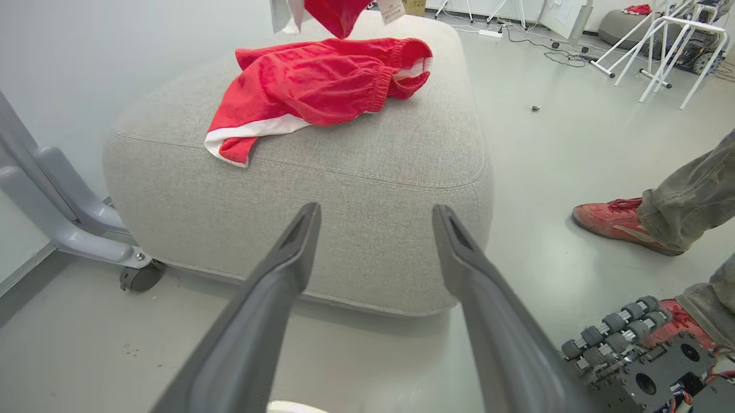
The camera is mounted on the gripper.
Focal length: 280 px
which is deeper point 622,234 or point 208,136
point 622,234
distance from camera to point 198,258?
16.6 inches
What's the range from the camera to point 619,92?
67.8 inches
Say whether point 466,366 is located less than 32 inches from the camera that shot this. True or false?
true
Figure out whether point 78,201 or point 228,318 is nearer the camera.
point 228,318
distance from point 198,258 to point 622,234?
36.9 inches
